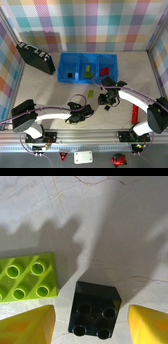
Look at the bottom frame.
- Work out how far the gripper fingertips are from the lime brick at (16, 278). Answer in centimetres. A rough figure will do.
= 6
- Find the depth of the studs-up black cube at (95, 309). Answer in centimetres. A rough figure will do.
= 9
